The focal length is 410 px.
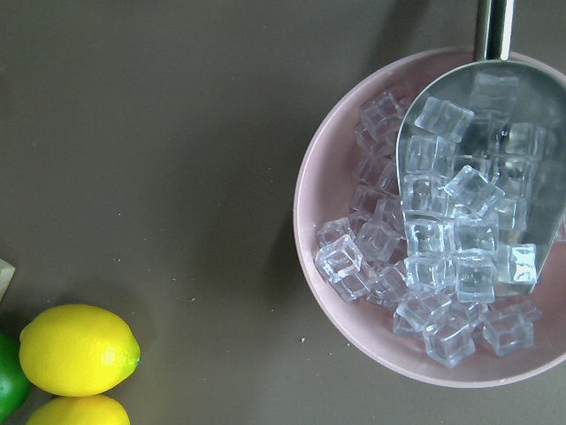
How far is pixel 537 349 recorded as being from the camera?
0.827 feet

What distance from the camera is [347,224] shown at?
11.86 inches

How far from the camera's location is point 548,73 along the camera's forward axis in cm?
23.8

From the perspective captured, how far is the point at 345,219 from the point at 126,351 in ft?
0.657

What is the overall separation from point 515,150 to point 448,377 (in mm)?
144

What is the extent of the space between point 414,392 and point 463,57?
26.0 cm

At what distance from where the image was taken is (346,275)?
0.278 metres

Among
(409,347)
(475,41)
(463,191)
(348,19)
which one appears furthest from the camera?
(348,19)

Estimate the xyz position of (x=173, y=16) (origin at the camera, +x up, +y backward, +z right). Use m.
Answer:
(0.171, -0.359, -0.097)

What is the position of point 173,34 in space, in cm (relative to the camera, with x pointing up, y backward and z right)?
(15.5, -35.8, -9.7)

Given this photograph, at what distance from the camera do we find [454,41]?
341mm

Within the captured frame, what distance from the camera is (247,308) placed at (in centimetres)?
35.0

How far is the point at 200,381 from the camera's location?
1.157 feet

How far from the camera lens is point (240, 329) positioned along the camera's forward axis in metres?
0.351

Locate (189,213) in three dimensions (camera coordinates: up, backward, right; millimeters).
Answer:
(-2, -355, -82)

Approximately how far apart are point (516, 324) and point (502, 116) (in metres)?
0.132

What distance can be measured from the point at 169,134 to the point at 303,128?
11.7 cm

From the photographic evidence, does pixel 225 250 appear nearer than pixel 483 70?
No

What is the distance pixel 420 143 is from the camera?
10.07 inches

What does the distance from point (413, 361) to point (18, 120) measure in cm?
38.3

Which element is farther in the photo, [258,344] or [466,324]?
[258,344]

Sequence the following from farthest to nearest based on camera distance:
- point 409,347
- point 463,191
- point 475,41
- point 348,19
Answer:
point 348,19 > point 409,347 > point 463,191 > point 475,41

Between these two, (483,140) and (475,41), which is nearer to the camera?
(475,41)
